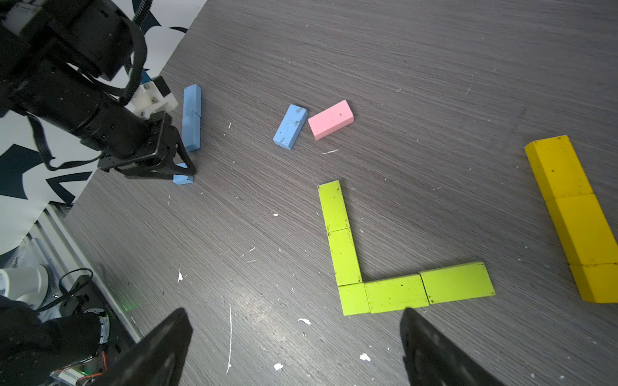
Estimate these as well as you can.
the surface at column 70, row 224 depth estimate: 45 cm
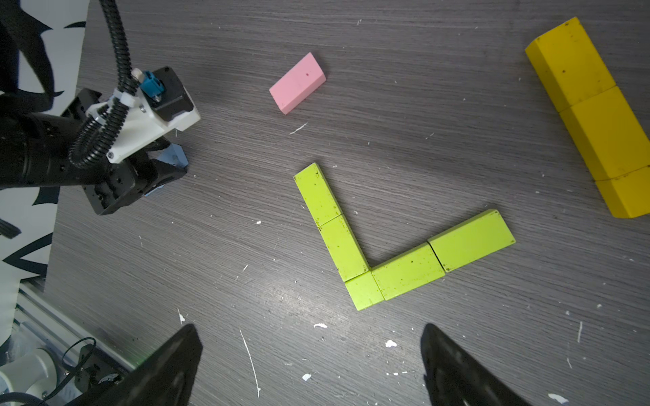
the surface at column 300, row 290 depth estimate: 27 cm
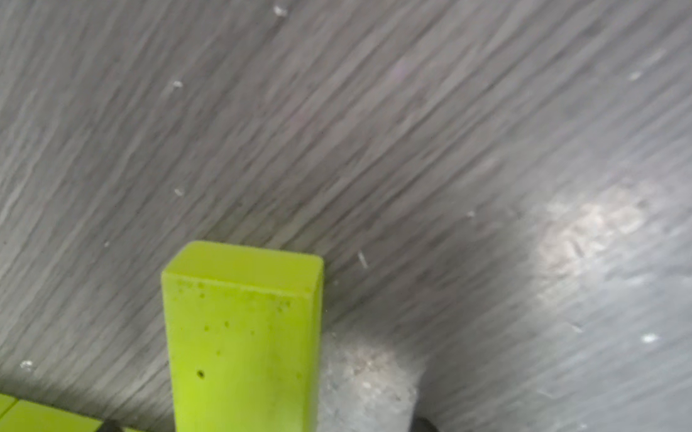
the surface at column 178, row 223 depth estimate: 9 cm
